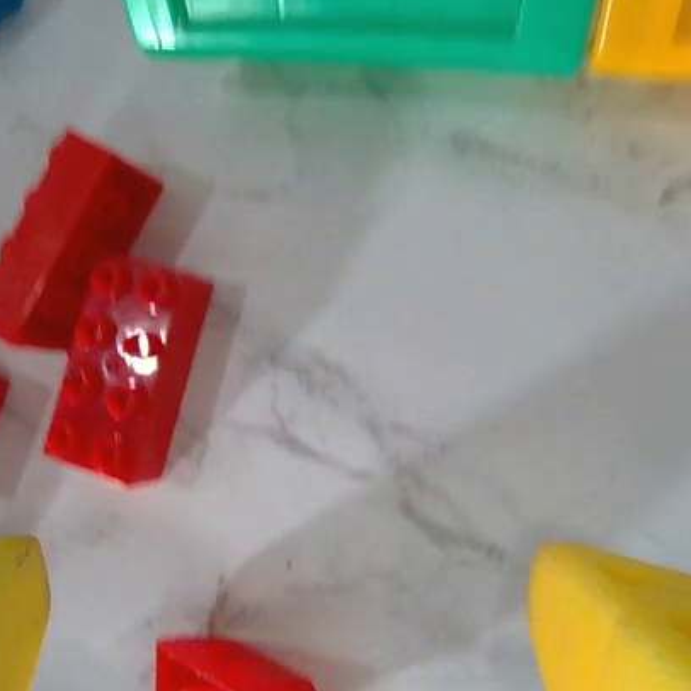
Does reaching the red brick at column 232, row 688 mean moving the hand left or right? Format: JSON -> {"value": "left"}
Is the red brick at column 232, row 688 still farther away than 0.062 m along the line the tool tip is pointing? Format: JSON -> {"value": false}
